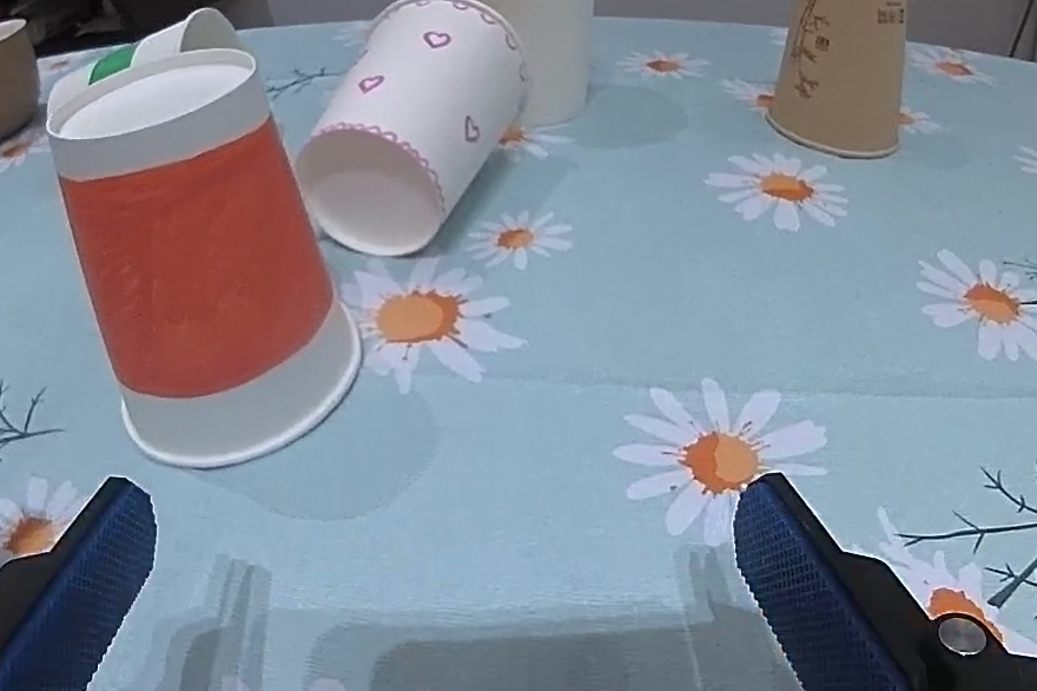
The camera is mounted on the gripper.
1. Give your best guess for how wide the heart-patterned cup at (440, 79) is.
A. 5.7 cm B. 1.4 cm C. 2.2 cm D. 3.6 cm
A.
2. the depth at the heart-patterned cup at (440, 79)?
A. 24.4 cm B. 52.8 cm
A.
